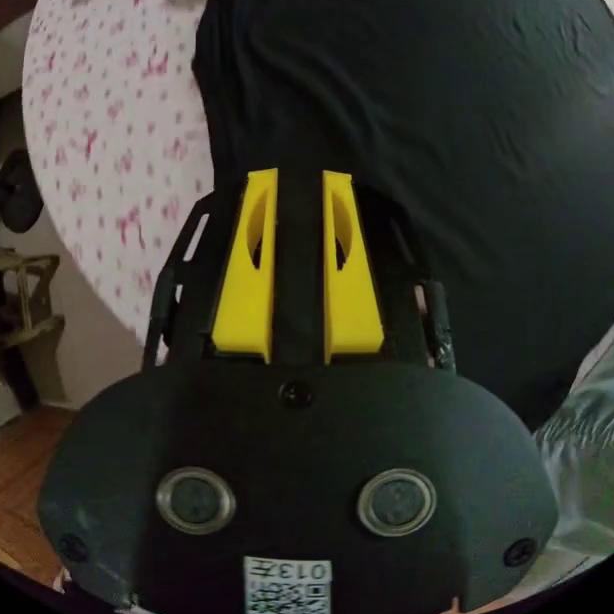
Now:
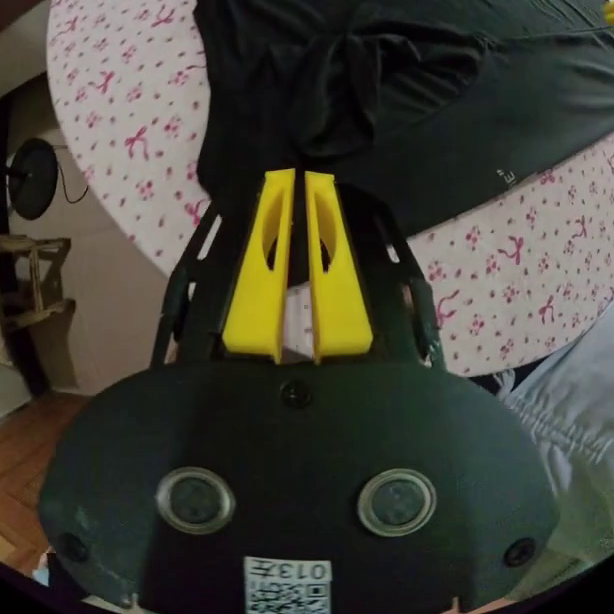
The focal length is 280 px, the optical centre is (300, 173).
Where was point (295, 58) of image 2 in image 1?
[315, 132]
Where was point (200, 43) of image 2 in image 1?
[200, 104]
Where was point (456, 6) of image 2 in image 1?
[490, 62]
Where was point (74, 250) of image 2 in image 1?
[62, 267]
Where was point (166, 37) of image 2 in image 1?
[159, 91]
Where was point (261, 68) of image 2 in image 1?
[275, 144]
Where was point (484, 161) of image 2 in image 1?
[510, 247]
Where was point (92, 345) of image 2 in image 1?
[82, 364]
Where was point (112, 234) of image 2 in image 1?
hidden
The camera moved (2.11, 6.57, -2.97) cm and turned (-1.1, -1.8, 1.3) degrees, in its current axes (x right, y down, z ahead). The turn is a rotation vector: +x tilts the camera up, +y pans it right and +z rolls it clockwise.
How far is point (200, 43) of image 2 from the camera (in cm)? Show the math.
Same point in image 1: (200, 104)
Lens distortion: too large to triangulate
Depth by eye ~ 24.0 cm
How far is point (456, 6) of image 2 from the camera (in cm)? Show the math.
Same point in image 1: (490, 62)
Lens distortion: too large to triangulate
Depth by eye ~ 25.0 cm
